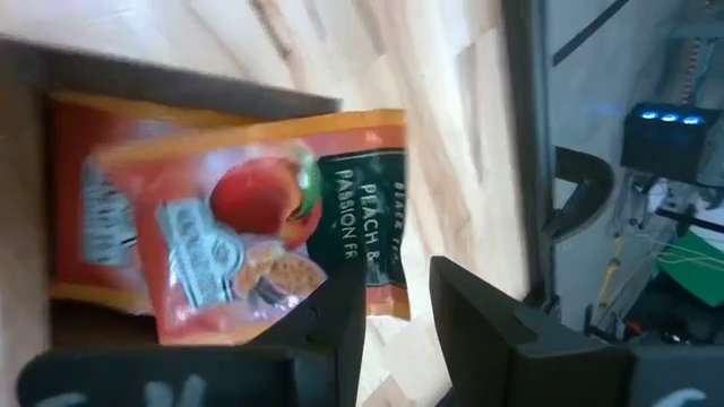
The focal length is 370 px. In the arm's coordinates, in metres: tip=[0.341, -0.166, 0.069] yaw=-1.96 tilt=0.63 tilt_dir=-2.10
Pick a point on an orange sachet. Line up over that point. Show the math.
Orange sachet: at (244, 231)
Going straight down, the gripper lands at: (390, 261)
Error right in the image ≈ -0.038 m
Error up in the image ≈ 0.016 m
Image right, in the arm's axes = (cos(yaw), sin(yaw)) = (cos(-1.96), sin(-1.96)) = (-0.379, -0.925)
Image up, in the arm's axes = (-sin(yaw), cos(yaw)) = (0.925, -0.379)
Move = error right × image right + error up × image up = -0.038 × (-0.379, -0.925) + 0.016 × (0.925, -0.379) = (0.029, 0.029) m
Target = tip + move = (0.341, -0.166) + (0.029, 0.029) = (0.370, -0.137) m
Distance to move = √(0.029² + 0.029²) = 0.041 m
Lined up to begin with (within 0.02 m)? 0.041 ≥ 0.02, so no
